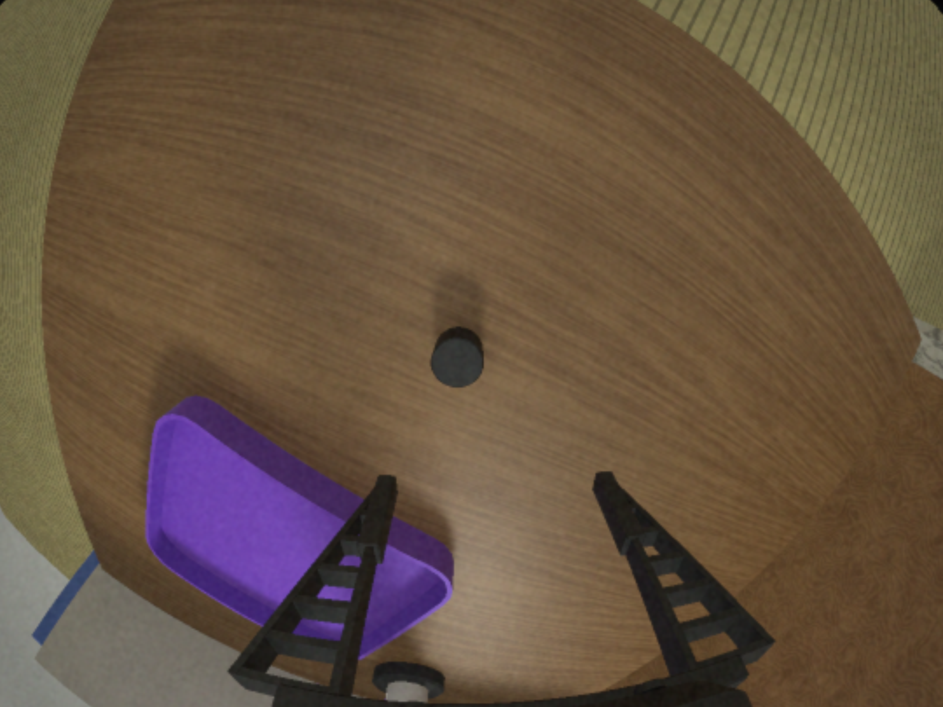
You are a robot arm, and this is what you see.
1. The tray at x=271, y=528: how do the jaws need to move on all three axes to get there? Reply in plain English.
To bring the fingertips to the tray, the gripper must move 16.7 centimetres left, 13.3 centimetres down and 10.5 centimetres forward.
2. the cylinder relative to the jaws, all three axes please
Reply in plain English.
In gripper coordinates, the offset from the fingertips to the cylinder is 1.3 centimetres left, 1.5 centimetres up and 7.9 centimetres forward.
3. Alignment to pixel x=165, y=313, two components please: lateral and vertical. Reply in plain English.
The planar move that aligns the end effector with pixel x=165, y=313 is 21.0 centimetres left and 4.4 centimetres up.
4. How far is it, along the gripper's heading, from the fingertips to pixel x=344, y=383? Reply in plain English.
The approach depth from the fingertips to pixel x=344, y=383 is about 10.3 centimetres.
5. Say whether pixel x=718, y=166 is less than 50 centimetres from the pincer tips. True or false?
true
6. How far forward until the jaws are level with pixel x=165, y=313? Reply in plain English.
In the pointing direction, the distance still to close between the jaws and pixel x=165, y=313 is 10.6 centimetres.
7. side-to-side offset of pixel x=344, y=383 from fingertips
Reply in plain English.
The lateral move that lines the hand up with pixel x=344, y=383 is 8.0 centimetres left.
